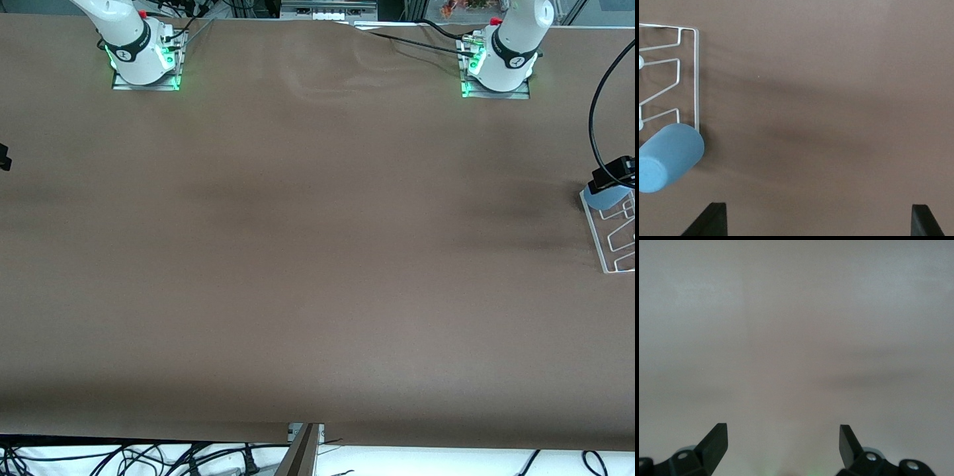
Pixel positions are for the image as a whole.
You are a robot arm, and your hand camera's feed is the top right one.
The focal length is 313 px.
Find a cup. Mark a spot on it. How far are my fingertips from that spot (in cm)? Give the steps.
Where the fingertips would meet: pixel (820, 209), depth ~ 16.4 cm
Cup: pixel (665, 157), depth ~ 42.1 cm
Forward = object depth - fingertip depth = 42.1 - 16.4 = 25.7 cm
Right of the fingertips ~ -22.8 cm
Down from the fingertips ~ 2.8 cm
Total distance = sqrt(forward**2 + right**2 + down**2) = sqrt(25.7**2 + (-22.8)**2 + 2.8**2) = 34.5 cm
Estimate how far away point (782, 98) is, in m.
0.543
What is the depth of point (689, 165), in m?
0.475
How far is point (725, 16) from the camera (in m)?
0.511
